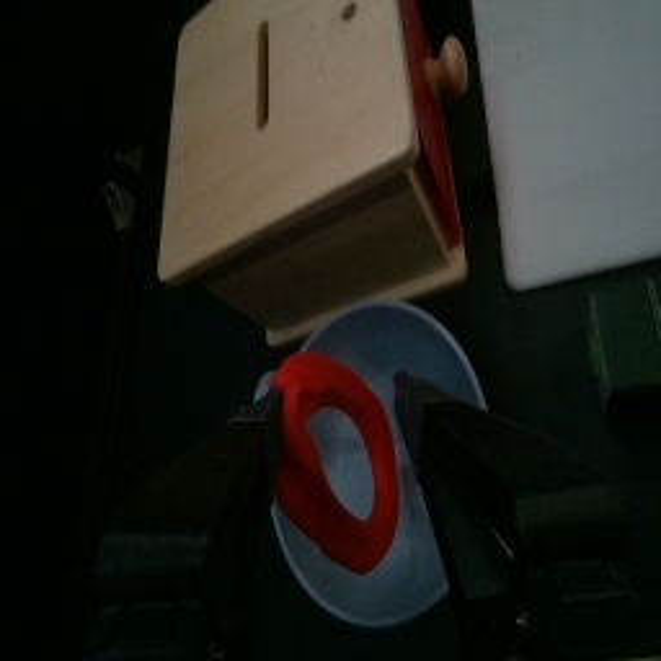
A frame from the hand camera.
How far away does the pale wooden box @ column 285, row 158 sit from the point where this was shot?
Somewhere near 202 millimetres.

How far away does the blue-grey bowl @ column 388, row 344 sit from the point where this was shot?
Somewhere near 241 millimetres.

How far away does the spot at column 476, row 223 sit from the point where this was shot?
Somewhere near 259 millimetres.

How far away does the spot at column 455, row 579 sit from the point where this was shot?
Somewhere near 103 millimetres.

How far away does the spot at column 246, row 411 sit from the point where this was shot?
Somewhere near 122 millimetres.

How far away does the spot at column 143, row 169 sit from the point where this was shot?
Somewhere near 466 millimetres.

